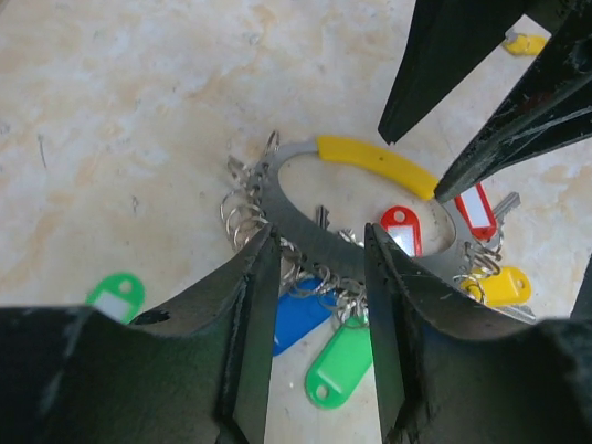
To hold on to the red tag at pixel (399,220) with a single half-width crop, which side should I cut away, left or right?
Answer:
left
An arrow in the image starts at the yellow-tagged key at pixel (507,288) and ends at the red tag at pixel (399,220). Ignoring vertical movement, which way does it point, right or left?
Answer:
left
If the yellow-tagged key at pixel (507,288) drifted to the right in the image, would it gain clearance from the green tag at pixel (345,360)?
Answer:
yes
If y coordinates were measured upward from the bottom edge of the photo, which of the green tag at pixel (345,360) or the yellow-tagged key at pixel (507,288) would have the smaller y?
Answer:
the green tag
